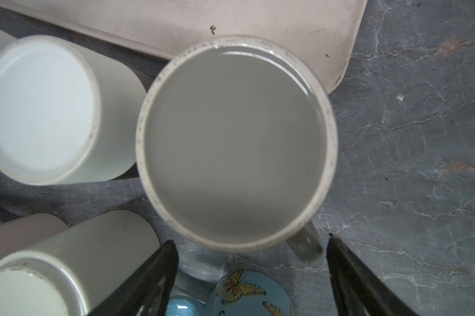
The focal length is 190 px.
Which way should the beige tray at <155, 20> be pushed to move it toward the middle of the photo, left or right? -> Right.
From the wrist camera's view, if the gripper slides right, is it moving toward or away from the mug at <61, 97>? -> Away from.
